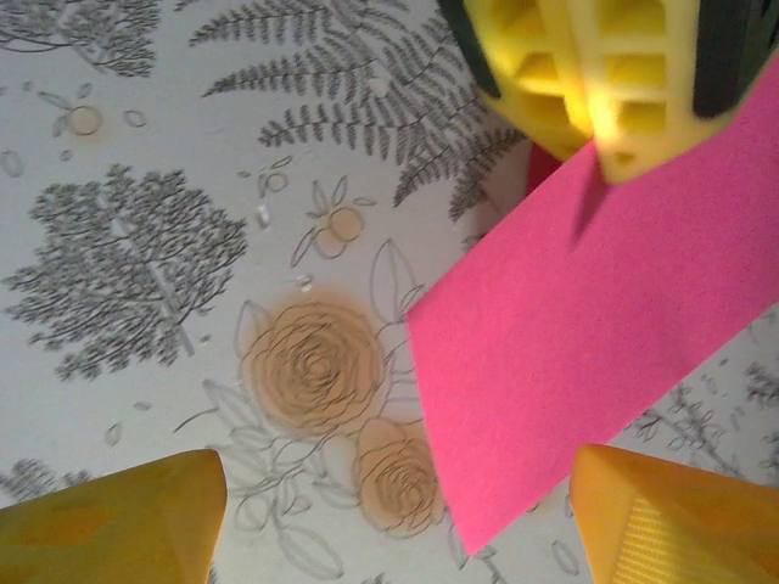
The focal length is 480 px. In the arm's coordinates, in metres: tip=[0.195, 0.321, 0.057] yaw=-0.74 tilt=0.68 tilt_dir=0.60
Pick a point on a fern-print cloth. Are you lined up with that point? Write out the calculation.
Fern-print cloth: pixel (225, 167)
Going straight down, the gripper lands at: (369, 450)
Error right in the image ≈ -0.044 m
Error up in the image ≈ 0.083 m
Image right, in the arm's axes = (cos(yaw), sin(yaw)) = (cos(-0.74), sin(-0.74)) = (0.738, -0.674)
Image up, in the arm's axes = (-sin(yaw), cos(yaw)) = (0.674, 0.738)
Move = error right × image right + error up × image up = -0.044 × (0.738, -0.674) + 0.083 × (0.674, 0.738) = (0.023, 0.091) m
New position = tip + move = (0.195, 0.321) + (0.023, 0.091) = (0.218, 0.412) m
Distance to move = √(0.023² + 0.091²) = 0.094 m
Lined up (within 0.02 m)? 0.094 ≥ 0.02, so no
